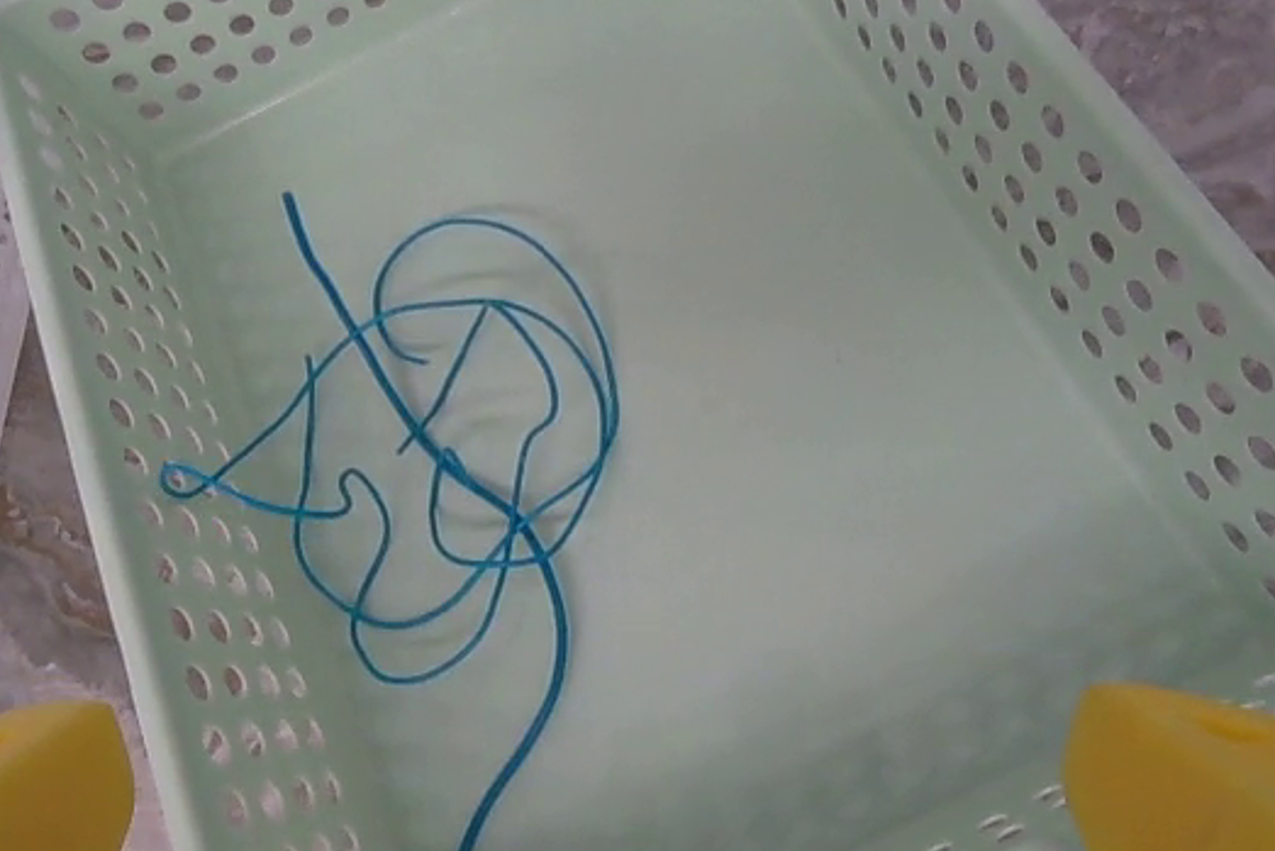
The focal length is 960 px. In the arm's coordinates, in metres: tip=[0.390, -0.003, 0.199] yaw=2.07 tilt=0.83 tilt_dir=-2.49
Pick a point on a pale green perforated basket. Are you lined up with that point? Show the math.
Pale green perforated basket: at (1071, 208)
Where the gripper would land if lowered straight down: (699, 745)
Gap right in the picture ≈ 0.104 m
Gap up in the picture ≈ 0.126 m
Picture right, in the arm's axes = (cos(yaw), sin(yaw)) = (cos(2.07), sin(2.07)) = (-0.479, 0.878)
Picture up, in the arm's axes = (-sin(yaw), cos(yaw)) = (-0.878, -0.479)
Move = gap right * picture right + gap up * picture up = 0.104 * (-0.479, 0.878) + 0.126 * (-0.878, -0.479) = (-0.160, 0.031) m
Goal = tip + move = (0.390, -0.003) + (-0.160, 0.031) = (0.230, 0.028) m
Distance to move = sqrt((-0.160)^2 + 0.031^2) = 0.163 m
Lined up (within 0.02 m)? 0.163 >= 0.02, so no
